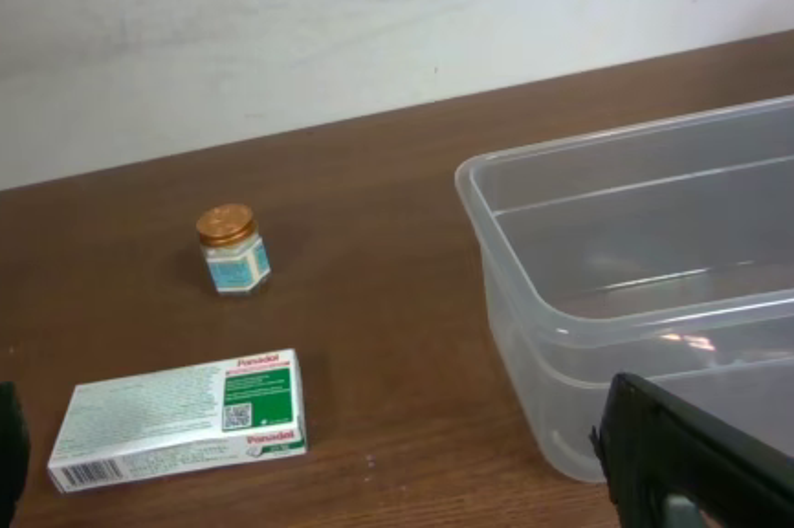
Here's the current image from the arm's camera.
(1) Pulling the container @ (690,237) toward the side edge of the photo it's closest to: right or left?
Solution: Right
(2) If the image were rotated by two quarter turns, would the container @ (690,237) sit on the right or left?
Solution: Left
